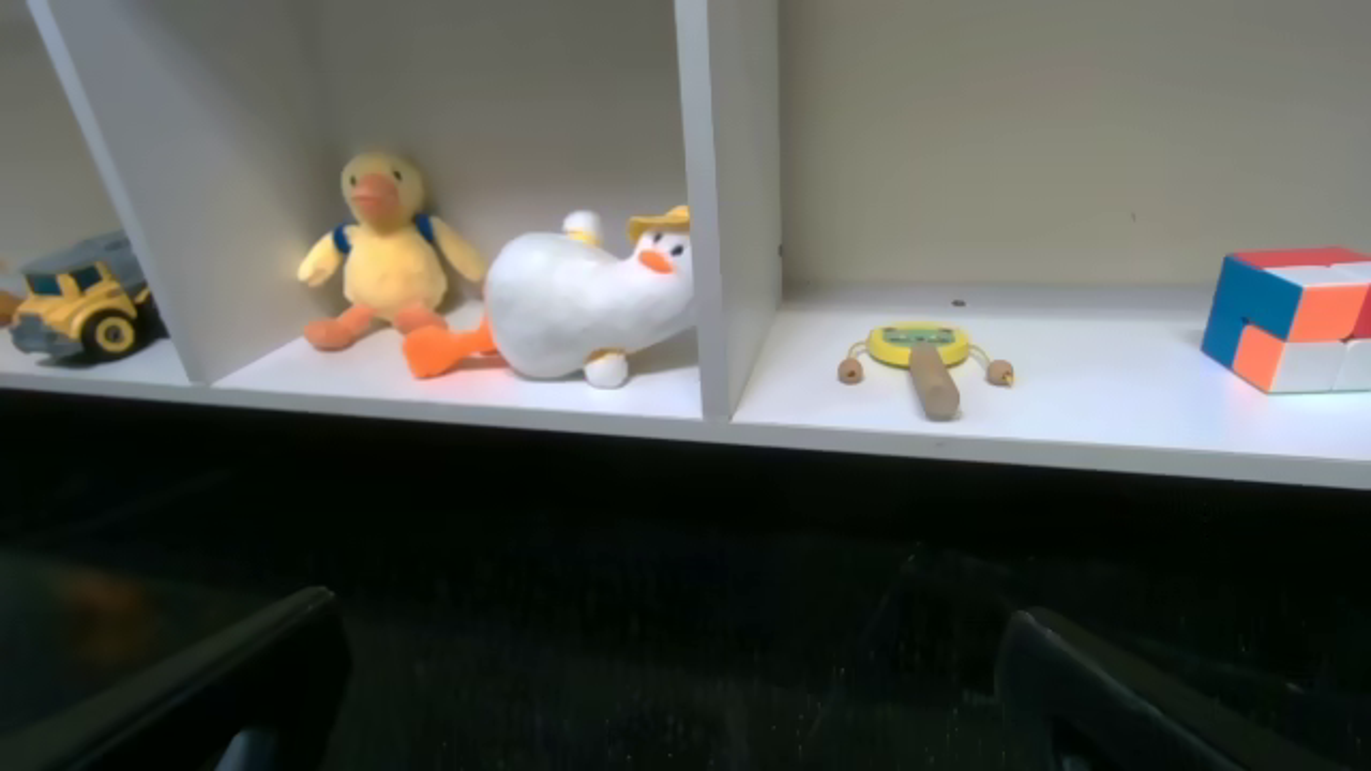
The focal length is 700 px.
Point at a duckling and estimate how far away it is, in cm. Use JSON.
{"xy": [393, 245], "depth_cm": 44.9}
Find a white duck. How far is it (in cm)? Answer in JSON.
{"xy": [588, 307], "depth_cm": 34.2}
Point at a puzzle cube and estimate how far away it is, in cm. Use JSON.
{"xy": [1288, 330], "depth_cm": 29.3}
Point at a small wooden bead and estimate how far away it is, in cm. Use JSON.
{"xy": [849, 371], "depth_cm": 34.3}
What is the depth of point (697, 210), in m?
0.28
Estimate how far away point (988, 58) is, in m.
0.40
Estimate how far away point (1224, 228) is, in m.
0.41
